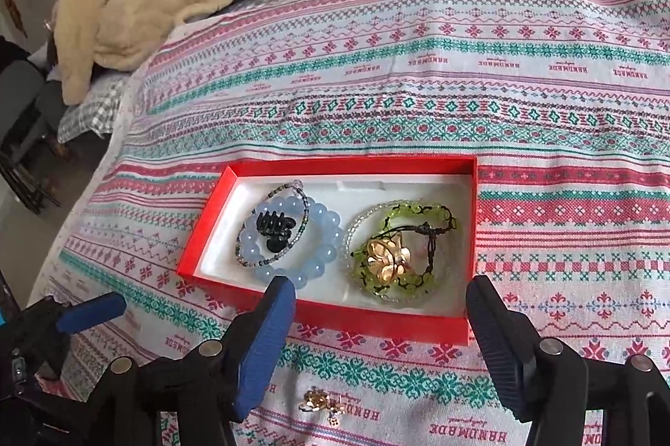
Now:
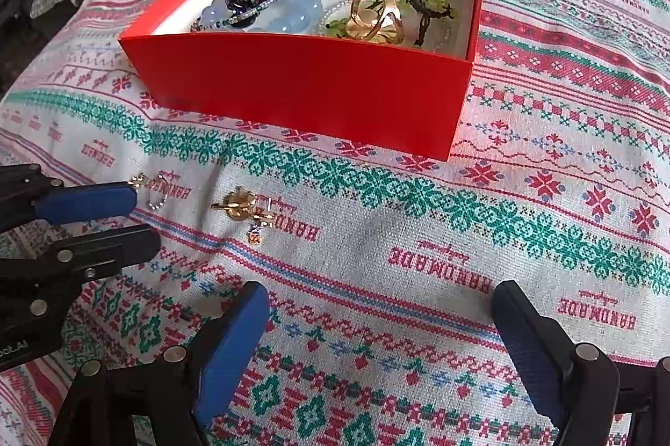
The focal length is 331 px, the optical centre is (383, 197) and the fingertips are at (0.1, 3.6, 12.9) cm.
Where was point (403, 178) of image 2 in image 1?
[433, 377]
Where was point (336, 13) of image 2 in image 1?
[355, 234]
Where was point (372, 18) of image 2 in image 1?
[386, 253]
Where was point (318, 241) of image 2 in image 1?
[380, 421]
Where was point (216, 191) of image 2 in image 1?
[297, 390]
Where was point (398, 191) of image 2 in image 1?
[431, 386]
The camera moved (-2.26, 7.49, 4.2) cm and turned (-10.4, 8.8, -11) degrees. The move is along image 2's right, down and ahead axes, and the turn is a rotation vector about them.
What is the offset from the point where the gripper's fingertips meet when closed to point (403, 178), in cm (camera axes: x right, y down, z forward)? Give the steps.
In image 1: (433, 377)
Lens distortion: too large to triangulate
Depth by eye ≈ 13.3 cm
Right of the camera = (x - centre x) * depth / focal length = (403 - 383) * 13.3 / 331 = 0.8 cm
Down from the camera = (y - centre y) * depth / focal length = (178 - 197) * 13.3 / 331 = -0.8 cm
Offset = (right, down, depth) - fingertips = (0.8, -0.8, 13.3) - (0.1, 3.6, 12.9) = (0.7, -4.4, 0.4) cm
Between the fingers? no
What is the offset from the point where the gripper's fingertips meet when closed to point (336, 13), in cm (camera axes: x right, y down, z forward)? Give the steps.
In image 1: (355, 234)
Lens distortion: too large to triangulate
Depth by eye ≈ 15.0 cm
Right of the camera ≈ -2.4 cm
Down from the camera ≈ -9.4 cm
Offset = (right, down, depth) - fingertips = (-2.4, -9.4, 15.0) - (0.1, 3.6, 12.9) = (-2.5, -13.0, 2.1) cm
Between the fingers? no
